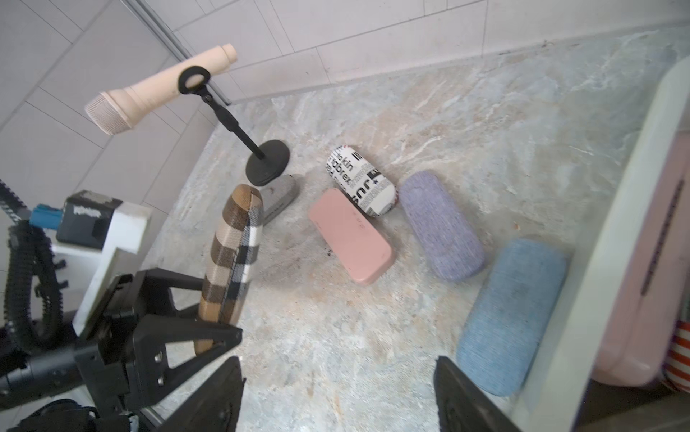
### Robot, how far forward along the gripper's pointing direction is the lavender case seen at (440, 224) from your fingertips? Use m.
0.227 m.

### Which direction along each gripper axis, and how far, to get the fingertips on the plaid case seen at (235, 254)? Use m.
The fingertips will meet the plaid case seen at (235, 254) after a gripper-frame move of 0.088 m left, 0.026 m down and 0.118 m forward.

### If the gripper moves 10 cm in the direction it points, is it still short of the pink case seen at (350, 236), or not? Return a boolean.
true

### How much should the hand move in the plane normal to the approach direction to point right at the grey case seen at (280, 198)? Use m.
To center the grey case seen at (280, 198) on the tool axis, the gripper moves 0.109 m left and 0.075 m down.

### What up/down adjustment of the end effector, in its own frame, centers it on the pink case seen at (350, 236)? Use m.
The gripper's vertical error to the pink case seen at (350, 236), expressed in its own frame, is 0.088 m down.

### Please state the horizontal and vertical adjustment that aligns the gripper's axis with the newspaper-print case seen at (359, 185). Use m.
Move the gripper 0.038 m right and 0.029 m down.

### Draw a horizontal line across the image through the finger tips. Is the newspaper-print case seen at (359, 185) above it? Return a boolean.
True.

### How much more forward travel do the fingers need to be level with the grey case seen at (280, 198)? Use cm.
Around 38.5 cm forward.

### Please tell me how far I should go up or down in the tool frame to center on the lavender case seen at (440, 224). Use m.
The up/down move of the end effector in its own frame that lines it up with the lavender case seen at (440, 224) is 0.049 m down.

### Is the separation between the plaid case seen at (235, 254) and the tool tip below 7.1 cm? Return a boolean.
false

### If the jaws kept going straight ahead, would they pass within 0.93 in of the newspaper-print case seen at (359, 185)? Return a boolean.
false

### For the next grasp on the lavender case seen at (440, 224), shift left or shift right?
Easy: right.

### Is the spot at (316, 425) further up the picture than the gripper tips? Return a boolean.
False.

